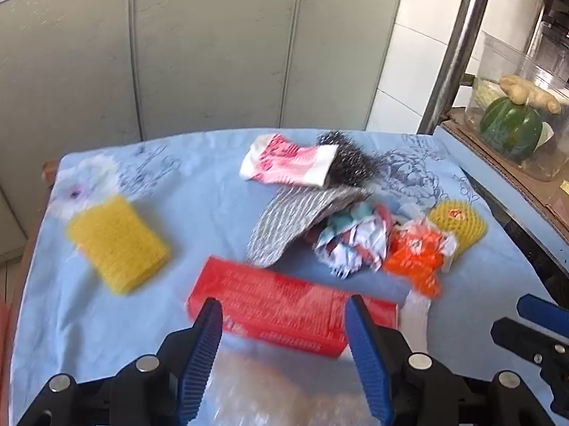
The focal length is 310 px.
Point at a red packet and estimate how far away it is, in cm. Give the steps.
Position in the image: (266, 305)
Endpoints: (262, 340), (279, 274)
Size in the image = √((279 - 262)² + (340 - 274)²) = 68 px
Actual size ≈ 4.5 cm
Depth = focal length · actual size / size in the image = 310 · 4.5 / 68 = 20.5 cm
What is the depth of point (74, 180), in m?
0.27
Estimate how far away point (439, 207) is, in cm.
30.1
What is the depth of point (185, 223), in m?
0.26
